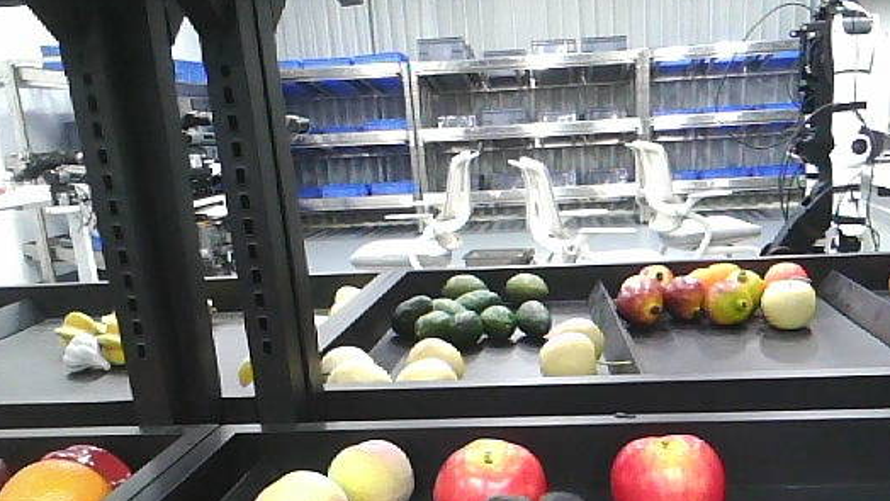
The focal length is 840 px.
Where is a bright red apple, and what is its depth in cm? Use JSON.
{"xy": [683, 296], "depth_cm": 139.9}
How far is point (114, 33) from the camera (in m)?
0.816
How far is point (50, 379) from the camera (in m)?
1.302
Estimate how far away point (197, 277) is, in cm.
90.5
